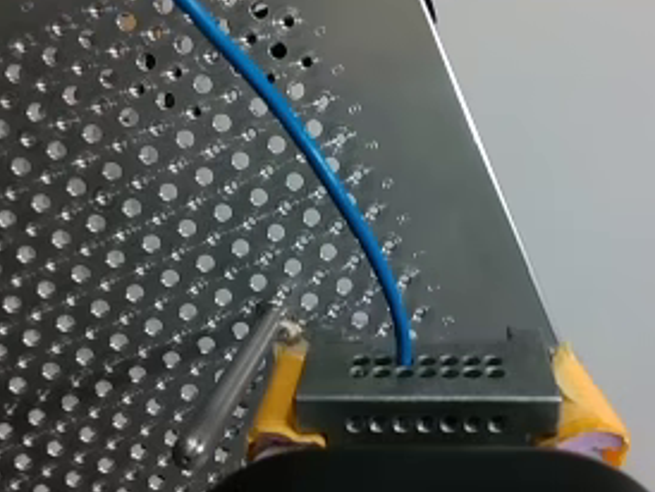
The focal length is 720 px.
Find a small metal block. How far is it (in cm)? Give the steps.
Position in the image: (476, 392)
Endpoints: (300, 390), (558, 390)
Apparent size = 558 - 300 = 258 px
Real size ≈ 3.9 cm
Distance from the camera = focal length * real size / apparent size = 720 * 3.9 / 258 = 10.9 cm
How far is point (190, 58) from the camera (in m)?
0.348
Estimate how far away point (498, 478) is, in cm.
8.1
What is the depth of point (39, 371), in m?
0.382
